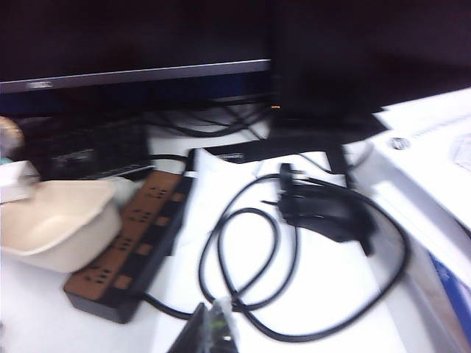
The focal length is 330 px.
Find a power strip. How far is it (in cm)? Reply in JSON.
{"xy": [107, 288], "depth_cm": 33.8}
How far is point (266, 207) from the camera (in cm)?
46.1
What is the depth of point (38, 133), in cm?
52.9
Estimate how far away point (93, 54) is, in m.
0.44
